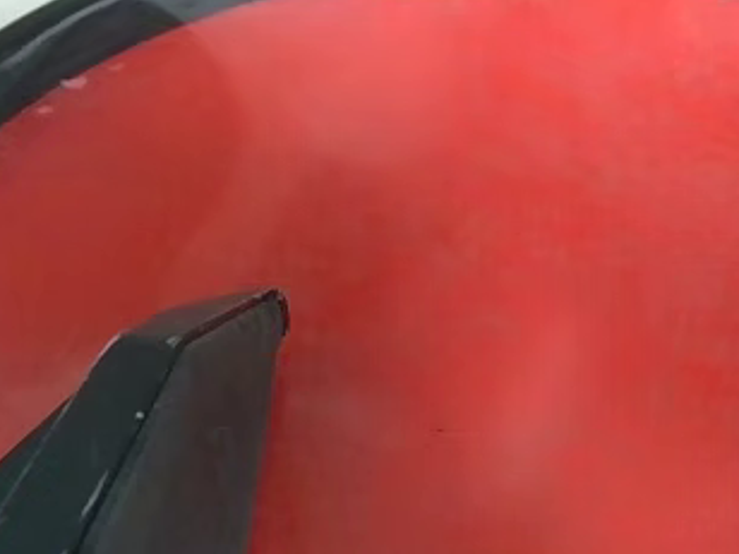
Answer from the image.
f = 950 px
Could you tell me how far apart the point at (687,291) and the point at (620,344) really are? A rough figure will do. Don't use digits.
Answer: ten millimetres
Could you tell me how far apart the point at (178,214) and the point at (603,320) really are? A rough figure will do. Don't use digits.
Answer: fifty-six millimetres
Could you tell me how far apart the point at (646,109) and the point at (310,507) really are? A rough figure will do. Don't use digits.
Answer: sixty-five millimetres
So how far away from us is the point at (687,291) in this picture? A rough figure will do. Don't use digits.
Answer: one hundred four millimetres
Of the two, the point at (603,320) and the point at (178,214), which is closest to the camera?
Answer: the point at (603,320)
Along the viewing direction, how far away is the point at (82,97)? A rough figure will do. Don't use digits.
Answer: one hundred forty-three millimetres
